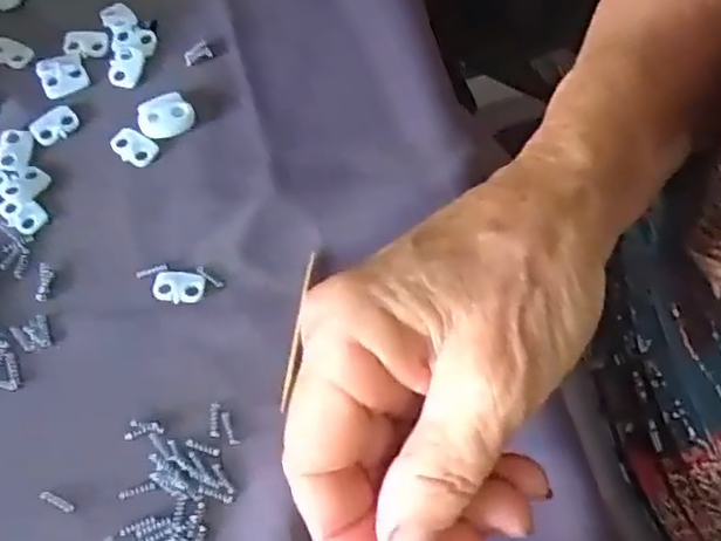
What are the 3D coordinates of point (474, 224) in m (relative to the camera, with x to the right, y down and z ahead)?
(0.029, -0.012, 0.195)

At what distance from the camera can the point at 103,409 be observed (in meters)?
0.264

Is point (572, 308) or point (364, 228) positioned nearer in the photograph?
point (572, 308)

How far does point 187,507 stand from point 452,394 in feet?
0.382

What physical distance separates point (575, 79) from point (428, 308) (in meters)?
0.098

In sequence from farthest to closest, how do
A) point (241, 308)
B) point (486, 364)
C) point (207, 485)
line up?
point (241, 308) > point (207, 485) > point (486, 364)

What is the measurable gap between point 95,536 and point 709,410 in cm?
21.8

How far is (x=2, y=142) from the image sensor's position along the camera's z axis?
301 millimetres

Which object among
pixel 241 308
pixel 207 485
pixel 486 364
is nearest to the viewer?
pixel 486 364

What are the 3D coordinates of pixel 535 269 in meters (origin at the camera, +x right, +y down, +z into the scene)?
(0.043, 0.000, 0.186)

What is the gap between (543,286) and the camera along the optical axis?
18.5 cm

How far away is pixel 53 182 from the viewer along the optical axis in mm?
297

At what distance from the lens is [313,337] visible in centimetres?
18.9

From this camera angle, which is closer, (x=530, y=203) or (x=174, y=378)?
(x=530, y=203)

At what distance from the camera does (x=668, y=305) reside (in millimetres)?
289

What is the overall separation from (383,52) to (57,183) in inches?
6.01

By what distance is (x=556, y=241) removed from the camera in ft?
0.619

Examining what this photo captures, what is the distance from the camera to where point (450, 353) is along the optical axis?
0.185 meters

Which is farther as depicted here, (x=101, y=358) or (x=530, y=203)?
(x=101, y=358)

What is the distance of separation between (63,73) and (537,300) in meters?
0.229

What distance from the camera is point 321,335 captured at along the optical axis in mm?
187

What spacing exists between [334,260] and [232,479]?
3.50 inches

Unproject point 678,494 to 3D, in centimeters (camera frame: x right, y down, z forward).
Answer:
(12.3, 8.6, 29.1)
